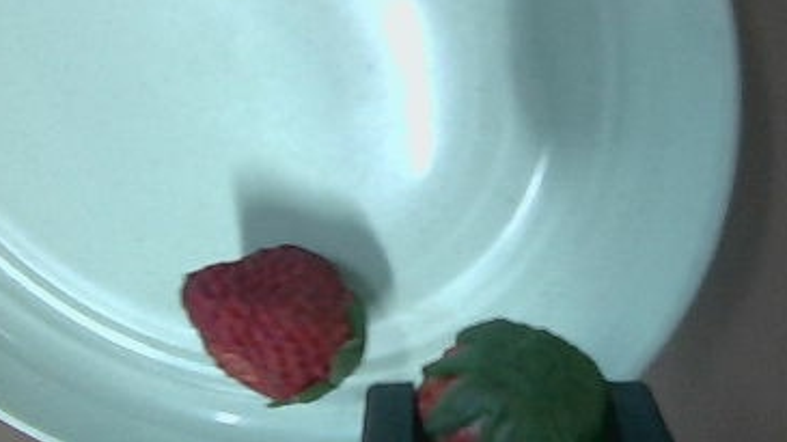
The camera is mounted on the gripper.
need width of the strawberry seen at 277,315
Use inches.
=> 1.3 in
